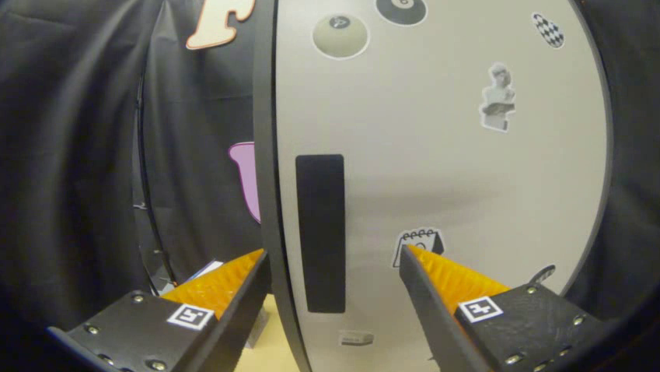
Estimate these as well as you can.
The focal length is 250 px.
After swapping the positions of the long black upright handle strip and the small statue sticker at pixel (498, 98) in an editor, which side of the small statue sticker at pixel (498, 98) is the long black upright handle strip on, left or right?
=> right
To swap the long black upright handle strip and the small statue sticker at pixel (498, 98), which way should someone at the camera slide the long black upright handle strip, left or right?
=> right
